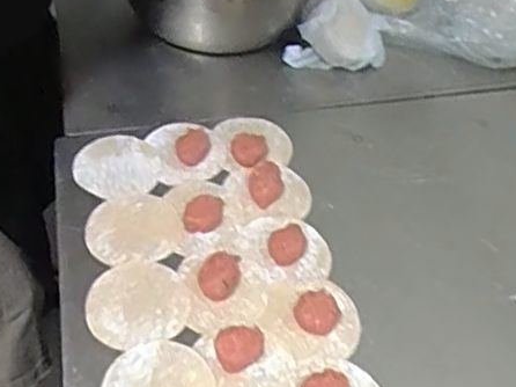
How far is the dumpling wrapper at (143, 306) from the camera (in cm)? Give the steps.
Edges: (84, 307), (191, 307)
Real size ≈ 9.0 cm
Size in pixels = 191 − 84 = 107 px
Focal length ≈ 690 px
Depth = focal length × real size / size in pixels = 690 × 9.0 / 107 = 58.0 cm
